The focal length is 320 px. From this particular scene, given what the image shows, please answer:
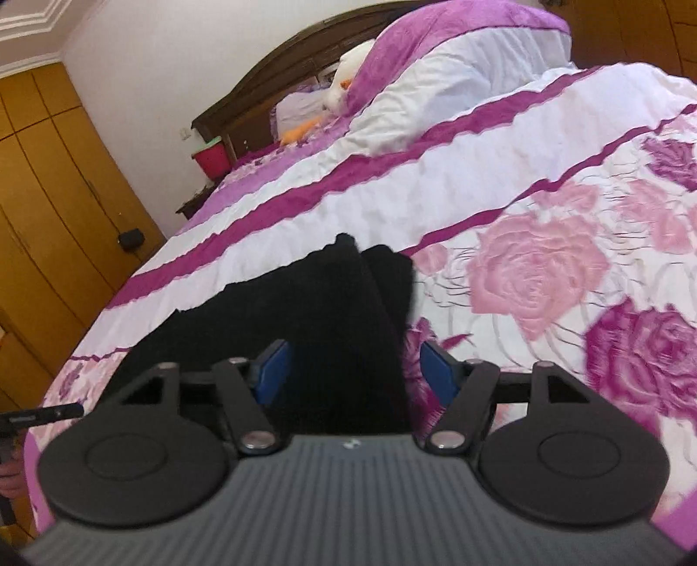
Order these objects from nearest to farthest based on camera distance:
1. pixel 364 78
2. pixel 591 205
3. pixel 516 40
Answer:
pixel 591 205 < pixel 516 40 < pixel 364 78

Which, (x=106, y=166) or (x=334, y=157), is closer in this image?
(x=334, y=157)

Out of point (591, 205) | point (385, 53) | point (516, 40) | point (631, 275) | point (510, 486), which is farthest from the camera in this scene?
point (385, 53)

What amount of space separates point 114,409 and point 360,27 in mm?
2202

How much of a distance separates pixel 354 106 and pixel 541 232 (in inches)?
41.74

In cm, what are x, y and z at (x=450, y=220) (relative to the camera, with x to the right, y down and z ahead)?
(9.3, -4.5, 29.7)

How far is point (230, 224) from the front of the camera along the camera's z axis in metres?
0.77

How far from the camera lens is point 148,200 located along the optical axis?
243.4 centimetres

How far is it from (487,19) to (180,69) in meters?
2.18

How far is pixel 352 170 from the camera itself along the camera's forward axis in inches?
23.25

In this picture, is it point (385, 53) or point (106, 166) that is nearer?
point (385, 53)

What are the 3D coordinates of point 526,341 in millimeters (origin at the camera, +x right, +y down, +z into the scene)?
(102, 43, 168)

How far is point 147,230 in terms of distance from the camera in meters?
2.43

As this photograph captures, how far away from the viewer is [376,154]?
2.041 ft

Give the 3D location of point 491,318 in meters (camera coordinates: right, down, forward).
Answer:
(0.089, 0.033, 0.194)

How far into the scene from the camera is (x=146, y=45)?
1.64 meters

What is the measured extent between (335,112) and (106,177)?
2.19 m

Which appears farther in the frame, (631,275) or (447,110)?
(447,110)

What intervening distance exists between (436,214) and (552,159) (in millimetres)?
153

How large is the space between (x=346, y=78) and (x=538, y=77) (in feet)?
2.90

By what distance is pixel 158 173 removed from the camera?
7.490 ft

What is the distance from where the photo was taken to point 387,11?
1535 mm

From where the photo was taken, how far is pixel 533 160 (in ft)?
1.00
